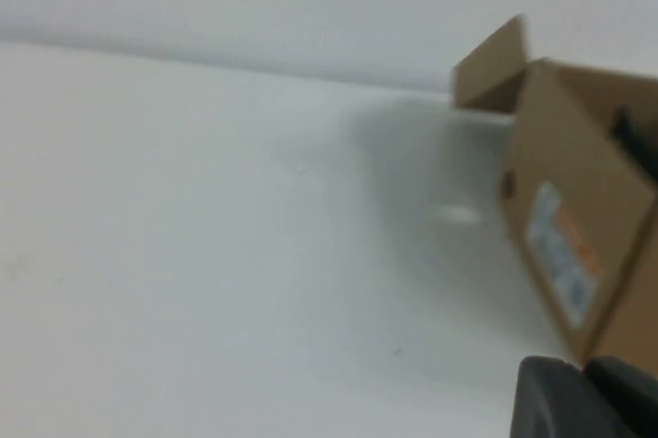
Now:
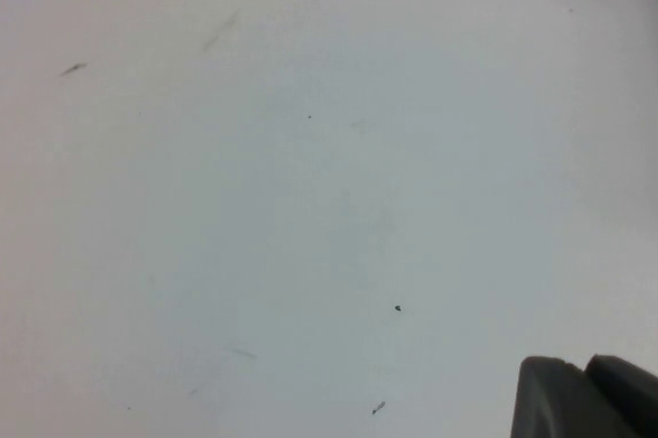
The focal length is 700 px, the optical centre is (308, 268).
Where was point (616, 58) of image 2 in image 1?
[339, 221]
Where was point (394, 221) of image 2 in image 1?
[137, 394]
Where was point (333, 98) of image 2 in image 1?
[86, 263]
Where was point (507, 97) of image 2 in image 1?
[246, 260]
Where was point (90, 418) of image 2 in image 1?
out of view
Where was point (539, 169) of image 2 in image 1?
[269, 333]
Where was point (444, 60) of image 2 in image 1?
[194, 222]
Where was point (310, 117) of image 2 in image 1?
[61, 284]
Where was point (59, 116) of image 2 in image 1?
out of view
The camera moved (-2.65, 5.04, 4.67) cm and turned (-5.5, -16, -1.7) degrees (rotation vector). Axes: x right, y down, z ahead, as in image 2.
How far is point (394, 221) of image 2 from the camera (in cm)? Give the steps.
Match in image 1: (137, 394)
Lens distortion: small
Corrected for the turn = (137, 394) rotated by (5.5, 16, 1.7) degrees = (334, 321)
Parallax in y = 321 - 221 = 100 px
Pixels from centre = 321 - 268 = 53 px
Depth = (focal length * move down - pixels from centre * move ahead) / parallax = (700 * 5.04 - 53 * 4.67) / 100 = (3528 - 247.51) / 100 = 3280.49 / 100 = 32.8 cm
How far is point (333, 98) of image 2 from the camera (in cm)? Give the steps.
Match in image 1: (86, 263)
Lens distortion: small
Corrected for the turn = (86, 263) rotated by (5.5, 16, 1.7) degrees = (289, 193)
Parallax in y = 193 - 98 = 95 px
Pixels from centre = 193 - 268 = -75 px
Depth = (focal length * move down - pixels from centre * move ahead) / parallax = (700 * 5.04 - (-75) * 4.67) / 95 = (3528 - (-350.25)) / 95 = 3878.25 / 95 = 40.8 cm
